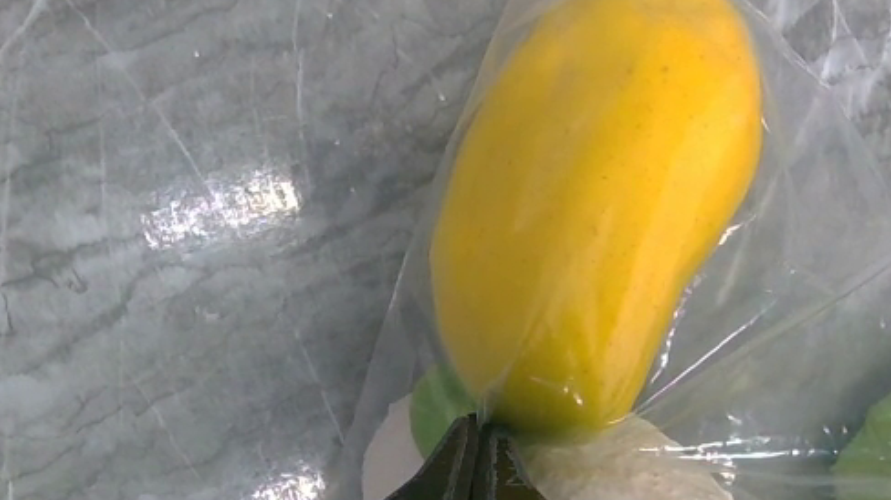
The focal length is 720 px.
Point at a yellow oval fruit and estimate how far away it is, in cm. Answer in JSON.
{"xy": [607, 165], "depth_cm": 13.8}
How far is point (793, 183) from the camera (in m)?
0.22
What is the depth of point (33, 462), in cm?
19.1
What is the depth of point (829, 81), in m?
0.22
